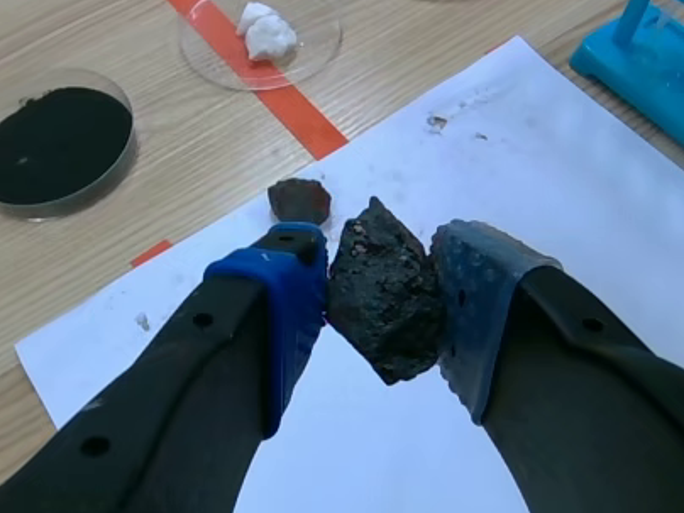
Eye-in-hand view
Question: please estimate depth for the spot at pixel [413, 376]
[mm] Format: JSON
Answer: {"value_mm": 140}

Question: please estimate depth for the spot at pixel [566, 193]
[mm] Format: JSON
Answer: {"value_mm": 318}

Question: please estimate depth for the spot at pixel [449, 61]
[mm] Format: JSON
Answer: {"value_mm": 364}

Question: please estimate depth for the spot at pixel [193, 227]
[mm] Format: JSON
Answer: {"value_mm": 310}

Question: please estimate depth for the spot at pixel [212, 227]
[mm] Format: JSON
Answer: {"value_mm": 309}

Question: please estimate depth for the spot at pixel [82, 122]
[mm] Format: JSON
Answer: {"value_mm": 337}

